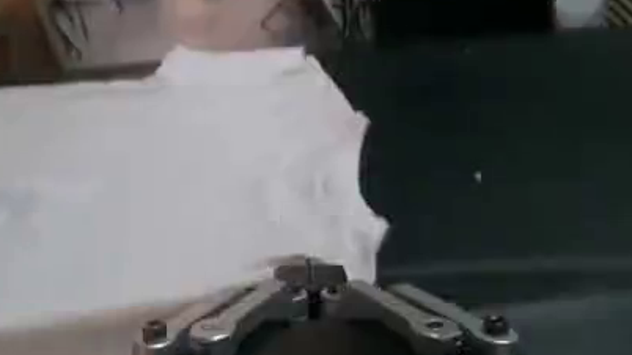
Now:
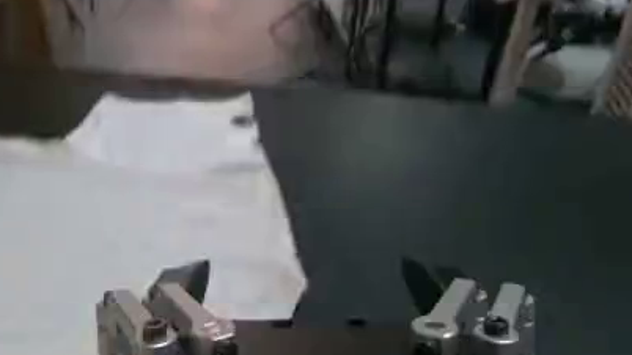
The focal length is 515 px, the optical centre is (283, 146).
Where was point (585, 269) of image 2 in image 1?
[612, 154]
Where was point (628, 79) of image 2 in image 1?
[623, 1]
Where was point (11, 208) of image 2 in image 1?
[65, 189]
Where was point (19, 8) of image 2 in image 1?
[22, 34]
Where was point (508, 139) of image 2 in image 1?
[517, 60]
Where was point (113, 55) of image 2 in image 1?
hidden
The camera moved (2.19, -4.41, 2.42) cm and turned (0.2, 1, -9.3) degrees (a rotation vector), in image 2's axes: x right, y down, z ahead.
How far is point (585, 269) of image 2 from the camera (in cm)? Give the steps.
Match in image 1: (612, 154)
Lens distortion: small
Without the rotation = (612, 154) rotated by (-0.2, -1, 9.3) degrees = (594, 207)
Disparity in y = 207 - 269 = -62 px
Pixels from centre = 207 - 146 = 61 px
Depth = (focal length * move down - pixels from centre * move ahead) / disparity = (515 * (-4.41) - 61 * 2.42) / (-62) = (-2271.15 - 147.62) / (-62) = -2418.77 / (-62) = 39.0 cm
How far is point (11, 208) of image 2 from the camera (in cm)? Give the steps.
Match in image 1: (65, 189)
Lens distortion: small
Without the rotation = (65, 189) rotated by (-0.2, -1, 9.3) degrees = (50, 154)
Disparity in y = 154 - 208 = -54 px
Pixels from centre = 154 - 146 = 8 px
Depth = (focal length * move down - pixels from centre * move ahead) / disparity = (515 * (-4.41) - 8 * 2.42) / (-54) = (-2271.15 - 19.36) / (-54) = -2290.51 / (-54) = 42.4 cm
